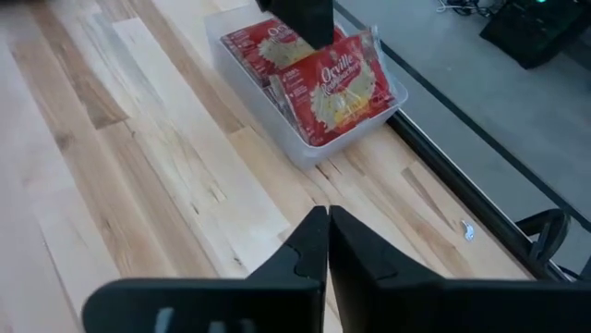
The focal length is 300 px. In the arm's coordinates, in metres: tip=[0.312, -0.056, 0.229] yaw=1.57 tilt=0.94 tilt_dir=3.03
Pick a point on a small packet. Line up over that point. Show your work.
Small packet: at (333, 88)
Spot straight below the gripper: (273, 309)
Gap right in the picture ≈ 0.066 m
Gap up in the picture ≈ 0.267 m
Picture right, in the arm's axes = (cos(yaw), sin(yaw)) = (cos(1.57), sin(1.57)) = (0.001, 1.000)
Picture up, in the arm's axes = (-sin(yaw), cos(yaw)) = (-1.000, 0.001)
Move = gap right * picture right + gap up * picture up = 0.066 * (0.001, 1.000) + 0.267 * (-1.000, 0.001) = (-0.267, 0.066) m
Target = tip + move = (0.312, -0.056) + (-0.267, 0.066) = (0.045, 0.010) m
Length of the move = sqrt((-0.267)^2 + 0.066^2) = 0.275 m
Lined up before the move (within 0.02 m)? 0.275 >= 0.02, so no
